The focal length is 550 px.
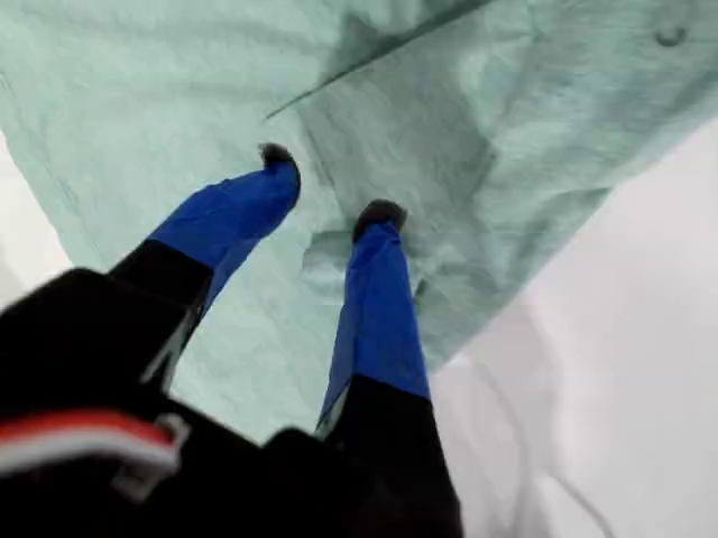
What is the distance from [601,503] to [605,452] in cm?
3.6

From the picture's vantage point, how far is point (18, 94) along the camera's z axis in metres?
0.38

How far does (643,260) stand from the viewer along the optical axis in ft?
0.68

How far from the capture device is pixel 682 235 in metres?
0.20

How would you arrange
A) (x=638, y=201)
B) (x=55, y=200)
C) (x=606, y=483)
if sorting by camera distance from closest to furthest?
(x=638, y=201) → (x=606, y=483) → (x=55, y=200)

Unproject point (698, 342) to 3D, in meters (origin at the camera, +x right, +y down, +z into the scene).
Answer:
(0.130, 0.028, 0.212)

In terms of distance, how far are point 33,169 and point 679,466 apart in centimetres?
44.2

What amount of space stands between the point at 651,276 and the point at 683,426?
73 millimetres

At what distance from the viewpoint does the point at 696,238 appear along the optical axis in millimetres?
195

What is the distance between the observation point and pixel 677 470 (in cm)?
24.4

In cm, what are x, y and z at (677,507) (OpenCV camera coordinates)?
(14.5, 10.7, 25.0)

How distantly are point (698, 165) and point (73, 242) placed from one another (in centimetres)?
40.8

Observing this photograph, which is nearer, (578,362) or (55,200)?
(578,362)

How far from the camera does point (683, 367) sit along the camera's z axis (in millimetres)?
220

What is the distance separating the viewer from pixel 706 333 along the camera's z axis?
21.0cm

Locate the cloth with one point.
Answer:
(539,101)

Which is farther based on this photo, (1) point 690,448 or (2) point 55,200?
(2) point 55,200

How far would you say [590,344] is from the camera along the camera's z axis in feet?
0.77
